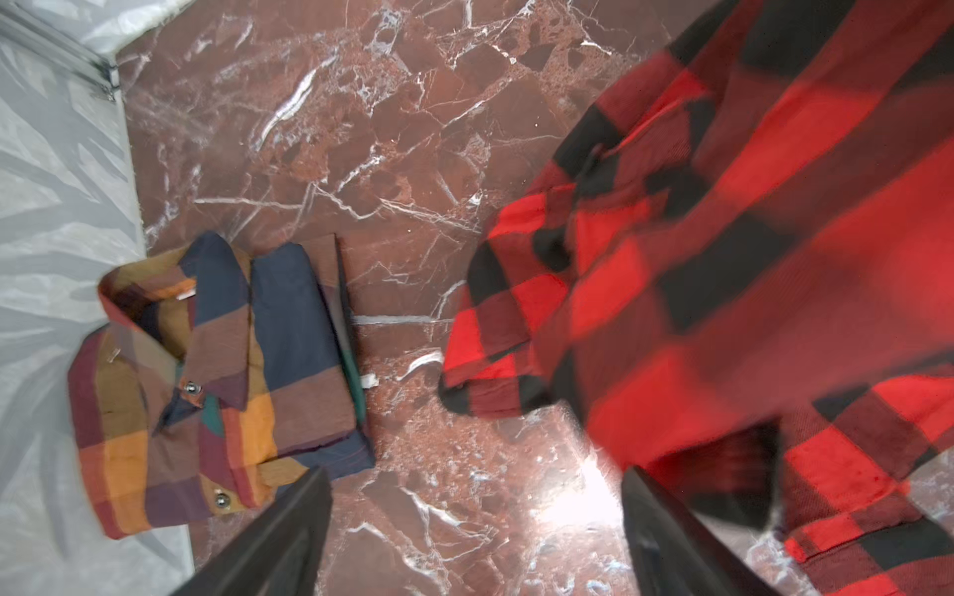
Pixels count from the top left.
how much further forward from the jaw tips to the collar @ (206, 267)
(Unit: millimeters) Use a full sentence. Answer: Looking down the gripper's axis, the fingertips are behind the collar @ (206, 267) by 218 millimeters.
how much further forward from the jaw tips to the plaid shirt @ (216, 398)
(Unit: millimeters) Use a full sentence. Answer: Looking down the gripper's axis, the fingertips are behind the plaid shirt @ (216, 398) by 171 millimeters.
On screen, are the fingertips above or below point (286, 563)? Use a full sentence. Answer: In the picture, the fingertips are above point (286, 563).
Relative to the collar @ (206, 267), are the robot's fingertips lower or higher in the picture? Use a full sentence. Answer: The robot's fingertips are lower in the picture.
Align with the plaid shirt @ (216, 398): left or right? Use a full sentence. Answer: To center on the plaid shirt @ (216, 398), the arm must translate left.
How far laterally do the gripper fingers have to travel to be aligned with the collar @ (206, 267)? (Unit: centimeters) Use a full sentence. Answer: The arm's lateral step to align the jaws with the collar @ (206, 267) is 23 centimeters to the left.
